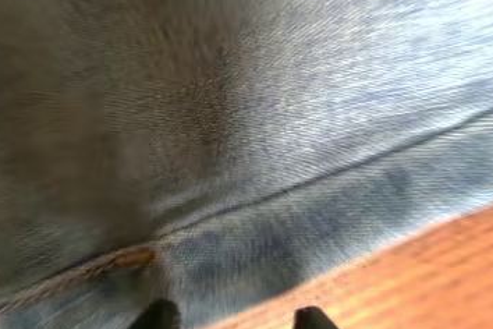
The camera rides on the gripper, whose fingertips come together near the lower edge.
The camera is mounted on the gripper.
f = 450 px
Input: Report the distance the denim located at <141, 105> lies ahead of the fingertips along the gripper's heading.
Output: 1.4 centimetres.
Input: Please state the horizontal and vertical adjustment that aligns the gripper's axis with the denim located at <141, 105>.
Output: 1.9 centimetres to the left and 4.3 centimetres up.
